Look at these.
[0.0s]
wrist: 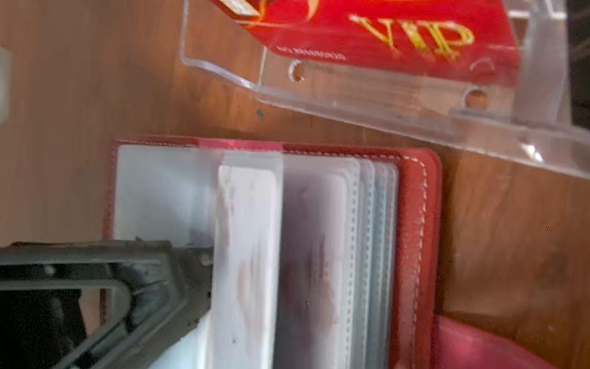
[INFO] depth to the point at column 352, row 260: 10 cm
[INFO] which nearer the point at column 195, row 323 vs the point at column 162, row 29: the point at column 195, row 323
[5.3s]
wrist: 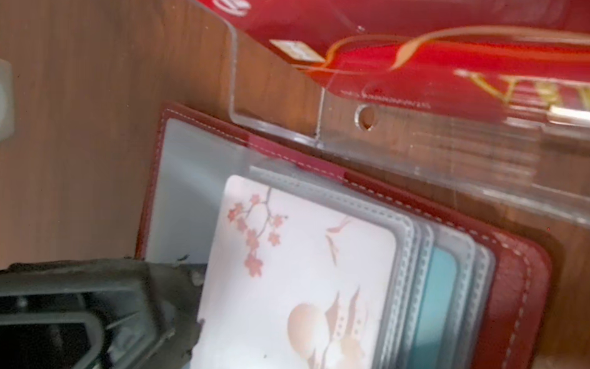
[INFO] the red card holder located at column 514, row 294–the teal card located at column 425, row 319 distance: 2 cm
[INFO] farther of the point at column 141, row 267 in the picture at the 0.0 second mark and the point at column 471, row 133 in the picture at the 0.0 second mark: the point at column 141, row 267 in the picture at the 0.0 second mark
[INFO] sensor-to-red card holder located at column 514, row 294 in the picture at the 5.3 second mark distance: 8 cm
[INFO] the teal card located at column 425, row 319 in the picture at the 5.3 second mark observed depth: 9 cm
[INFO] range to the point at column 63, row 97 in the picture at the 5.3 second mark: 29 cm
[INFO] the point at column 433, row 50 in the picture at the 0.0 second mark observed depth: 9 cm
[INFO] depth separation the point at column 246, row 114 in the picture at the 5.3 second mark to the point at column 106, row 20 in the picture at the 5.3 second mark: 9 cm
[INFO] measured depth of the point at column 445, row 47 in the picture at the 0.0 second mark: 9 cm
